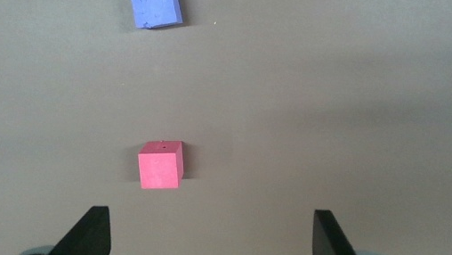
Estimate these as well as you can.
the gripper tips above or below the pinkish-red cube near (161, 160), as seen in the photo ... Below
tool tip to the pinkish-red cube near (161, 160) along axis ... 15 inches
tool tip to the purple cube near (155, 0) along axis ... 14 inches
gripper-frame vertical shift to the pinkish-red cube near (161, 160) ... Down: 3 inches
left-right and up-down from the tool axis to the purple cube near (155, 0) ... Left: 4 inches / up: 7 inches
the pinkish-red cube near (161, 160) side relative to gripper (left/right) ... Left
